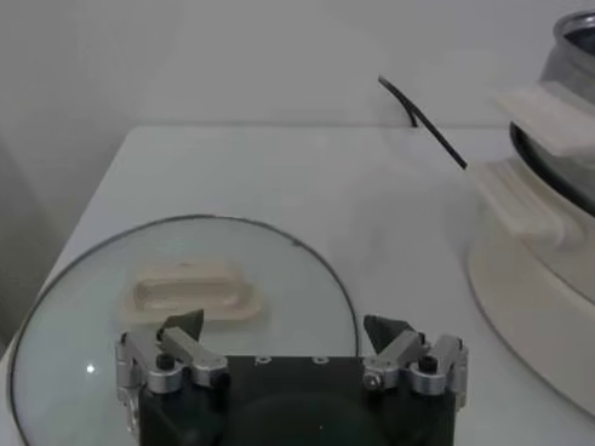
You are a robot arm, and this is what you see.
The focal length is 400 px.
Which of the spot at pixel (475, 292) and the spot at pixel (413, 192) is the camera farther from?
spot at pixel (413, 192)
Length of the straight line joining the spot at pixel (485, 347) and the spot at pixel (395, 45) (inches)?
16.5
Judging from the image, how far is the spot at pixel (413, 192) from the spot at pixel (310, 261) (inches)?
7.6
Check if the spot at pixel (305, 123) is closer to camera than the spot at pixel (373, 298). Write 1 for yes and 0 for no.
0
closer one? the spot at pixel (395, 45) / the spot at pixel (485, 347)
spot at pixel (485, 347)
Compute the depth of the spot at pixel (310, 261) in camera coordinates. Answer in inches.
16.0
